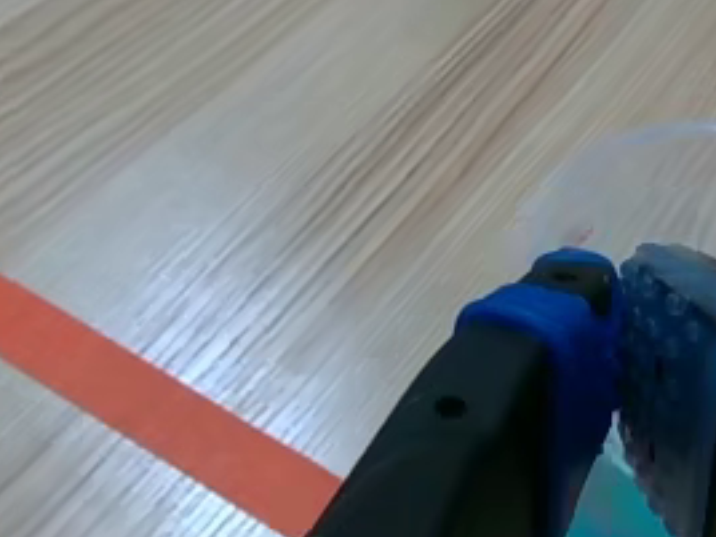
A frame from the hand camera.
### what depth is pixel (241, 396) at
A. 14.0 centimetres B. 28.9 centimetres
B

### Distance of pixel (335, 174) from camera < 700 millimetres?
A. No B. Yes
B

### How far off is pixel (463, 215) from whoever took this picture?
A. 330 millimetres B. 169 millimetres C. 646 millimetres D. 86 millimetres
A

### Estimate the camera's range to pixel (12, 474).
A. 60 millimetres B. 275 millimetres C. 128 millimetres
B

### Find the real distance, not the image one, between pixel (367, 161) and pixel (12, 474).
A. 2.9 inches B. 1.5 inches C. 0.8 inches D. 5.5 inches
D

